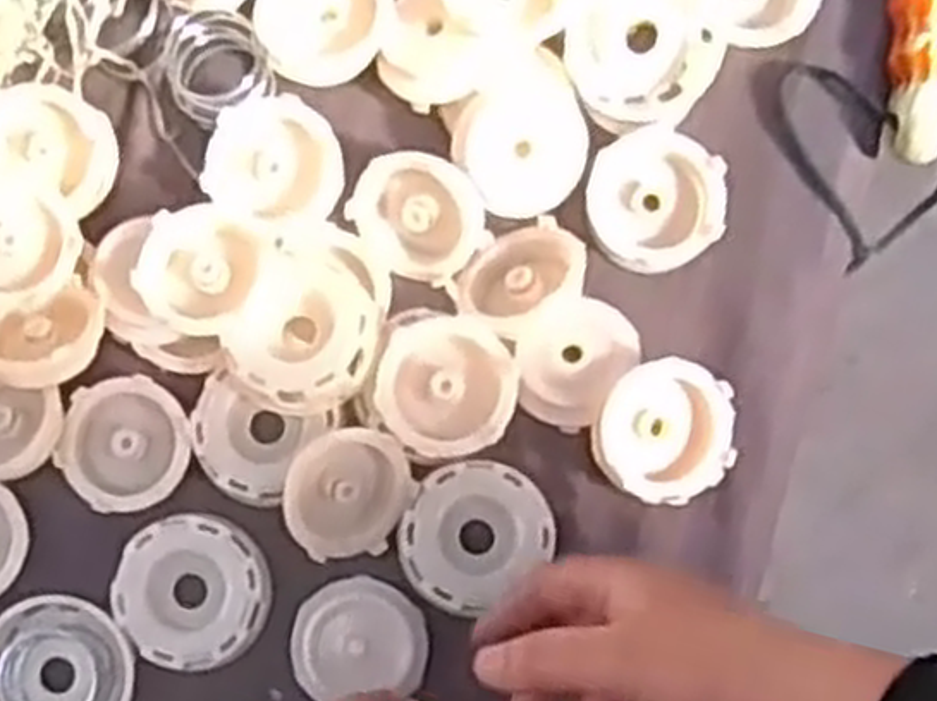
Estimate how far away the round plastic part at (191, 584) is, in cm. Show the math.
Opposite edges: (110, 593), (271, 593)
True size ≈ 6.4 cm
Size in pixels = 271 - 110 = 161 px
Focal length ≈ 1320 px
Distance = focal length × true size / size in pixels = 1320 × 6.4 / 161 = 52.5 cm
